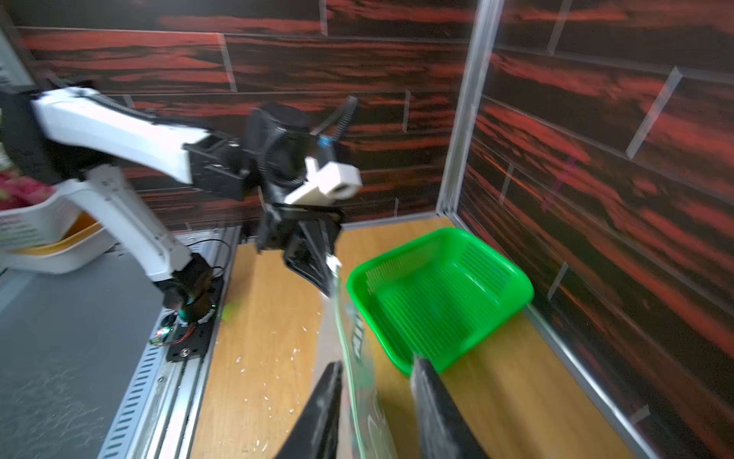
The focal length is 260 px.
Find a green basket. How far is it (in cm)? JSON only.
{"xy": [439, 290], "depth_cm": 67.0}
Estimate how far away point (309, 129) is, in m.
0.308
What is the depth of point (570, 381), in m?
0.516
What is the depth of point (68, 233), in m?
0.671
